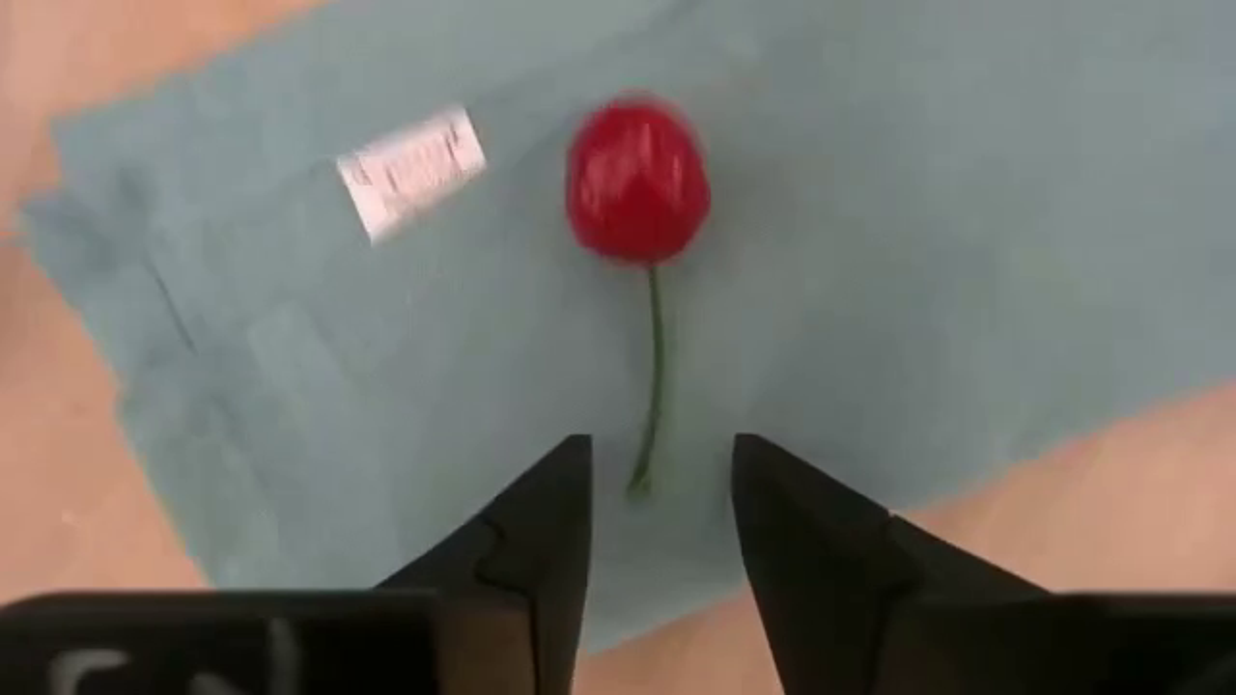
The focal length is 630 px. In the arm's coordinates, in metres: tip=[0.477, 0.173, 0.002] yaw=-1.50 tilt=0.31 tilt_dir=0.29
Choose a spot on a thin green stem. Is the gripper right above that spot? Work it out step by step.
Thin green stem: at (642, 475)
Where the gripper would land: (673, 453)
Offset right in the image ~ -0.005 m
Offset up in the image ~ -0.005 m
Image right, in the arm's axes = (cos(yaw), sin(yaw)) = (cos(-1.50), sin(-1.50)) = (0.071, -0.997)
Image up, in the arm's axes = (-sin(yaw), cos(yaw)) = (0.997, 0.071)
Move = offset right * image right + offset up * image up = -0.005 * (0.071, -0.997) + (-0.005) * (0.997, 0.071) = (-0.005, 0.005) m
Target = tip + move = (0.477, 0.173) + (-0.005, 0.005) = (0.472, 0.178) m
Distance to move = sqrt((-0.005)**2 + 0.005**2) = 0.007 m
Lined up (within 0.02 m)? 0.007 < 0.02, so yes
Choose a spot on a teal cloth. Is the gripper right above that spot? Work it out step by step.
Teal cloth: at (951, 282)
Where the gripper would land: (673, 453)
Offset right in the image ~ 0.046 m
Offset up in the image ~ 0.031 m
Image right, in the arm's axes = (cos(yaw), sin(yaw)) = (cos(-1.50), sin(-1.50)) = (0.071, -0.997)
Image up, in the arm's axes = (-sin(yaw), cos(yaw)) = (0.997, 0.071)
Move = offset right * image right + offset up * image up = 0.046 * (0.071, -0.997) + 0.031 * (0.997, 0.071) = (0.034, -0.044) m
Target = tip + move = (0.477, 0.173) + (0.034, -0.044) = (0.511, 0.129) m
Distance to move = sqrt(0.034**2 + (-0.044)**2) = 0.056 m
Lined up (within 0.02 m)? 0.056 >= 0.02, so no
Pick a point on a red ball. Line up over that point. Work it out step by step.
Red ball: at (638, 180)
Where the gripper would land: (673, 453)
Offset right in the image ~ -0.006 m
Offset up in the image ~ 0.045 m
Image right, in the arm's axes = (cos(yaw), sin(yaw)) = (cos(-1.50), sin(-1.50)) = (0.071, -0.997)
Image up, in the arm's axes = (-sin(yaw), cos(yaw)) = (0.997, 0.071)
Move = offset right * image right + offset up * image up = -0.006 * (0.071, -0.997) + 0.045 * (0.997, 0.071) = (0.044, 0.009) m
Target = tip + move = (0.477, 0.173) + (0.044, 0.009) = (0.521, 0.182) m
Distance to move = sqrt(0.044**2 + 0.009**2) = 0.045 m
Lined up before moving (within 0.02 m)? 0.045 >= 0.02, so no
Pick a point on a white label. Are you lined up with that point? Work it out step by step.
White label: at (400, 174)
Where the gripper would land: (673, 453)
Offset right in the image ~ -0.049 m
Offset up in the image ~ 0.050 m
Image right, in the arm's axes = (cos(yaw), sin(yaw)) = (cos(-1.50), sin(-1.50)) = (0.071, -0.997)
Image up, in the arm's axes = (-sin(yaw), cos(yaw)) = (0.997, 0.071)
Move = offset right * image right + offset up * image up = -0.049 * (0.071, -0.997) + 0.050 * (0.997, 0.071) = (0.046, 0.052) m
Target = tip + move = (0.477, 0.173) + (0.046, 0.052) = (0.523, 0.225) m
Distance to move = sqrt(0.046**2 + 0.052**2) = 0.069 m
Lined up (within 0.02 m)? 0.069 >= 0.02, so no
